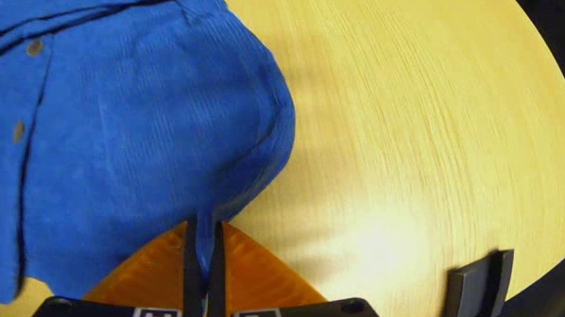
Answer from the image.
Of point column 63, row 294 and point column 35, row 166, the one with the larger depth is point column 35, row 166.
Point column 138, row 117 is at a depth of two hundred two millimetres.
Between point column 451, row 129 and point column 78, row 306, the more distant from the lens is point column 451, row 129.
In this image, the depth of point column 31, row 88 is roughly one hundred ninety-nine millimetres.
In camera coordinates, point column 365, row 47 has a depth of two hundred thirty-two millimetres.
